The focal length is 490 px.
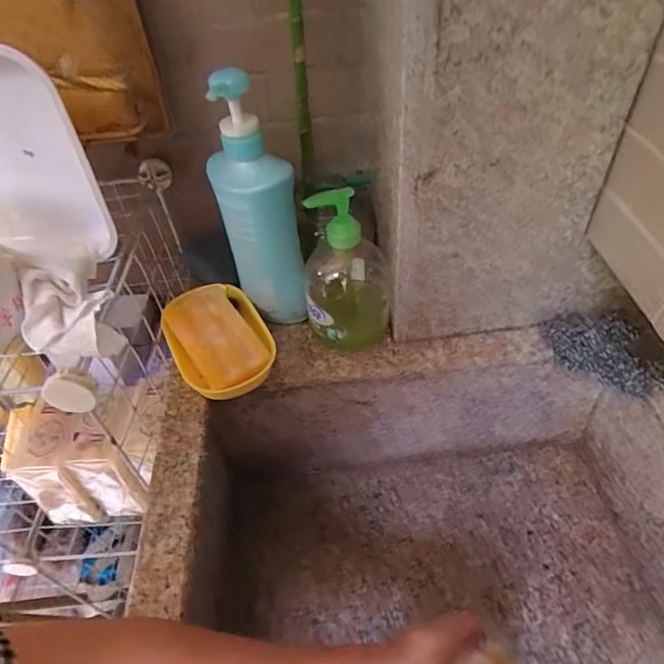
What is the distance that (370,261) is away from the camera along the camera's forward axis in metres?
0.541

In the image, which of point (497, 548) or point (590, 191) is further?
point (497, 548)

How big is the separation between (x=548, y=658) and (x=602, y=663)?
5.1cm

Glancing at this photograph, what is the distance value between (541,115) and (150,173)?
41.2cm

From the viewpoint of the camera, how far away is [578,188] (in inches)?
16.01

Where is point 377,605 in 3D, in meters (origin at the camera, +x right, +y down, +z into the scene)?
(0.051, 0.309, 0.545)

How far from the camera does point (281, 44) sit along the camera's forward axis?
60.3 centimetres

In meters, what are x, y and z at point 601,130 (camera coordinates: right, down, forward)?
(0.204, -0.152, 0.372)

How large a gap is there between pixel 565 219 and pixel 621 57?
126 mm

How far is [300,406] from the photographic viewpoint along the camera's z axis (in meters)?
0.548

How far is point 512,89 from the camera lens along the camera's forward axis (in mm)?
346

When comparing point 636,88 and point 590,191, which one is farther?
point 590,191

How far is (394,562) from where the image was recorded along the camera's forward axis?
1.877 feet

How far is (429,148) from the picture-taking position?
0.367 m

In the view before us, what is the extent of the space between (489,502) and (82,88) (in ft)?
2.135

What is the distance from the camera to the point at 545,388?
0.565 m

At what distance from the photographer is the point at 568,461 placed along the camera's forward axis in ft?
2.111

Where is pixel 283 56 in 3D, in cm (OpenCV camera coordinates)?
(-6.4, -36.1, 63.9)

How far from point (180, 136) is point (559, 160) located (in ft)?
1.297

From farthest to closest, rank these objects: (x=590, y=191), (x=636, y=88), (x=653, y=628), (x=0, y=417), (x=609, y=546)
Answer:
1. (x=0, y=417)
2. (x=609, y=546)
3. (x=653, y=628)
4. (x=590, y=191)
5. (x=636, y=88)

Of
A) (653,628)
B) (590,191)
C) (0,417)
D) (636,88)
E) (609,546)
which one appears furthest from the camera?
(0,417)

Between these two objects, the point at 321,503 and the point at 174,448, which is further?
the point at 321,503

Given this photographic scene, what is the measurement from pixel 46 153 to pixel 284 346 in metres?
0.279
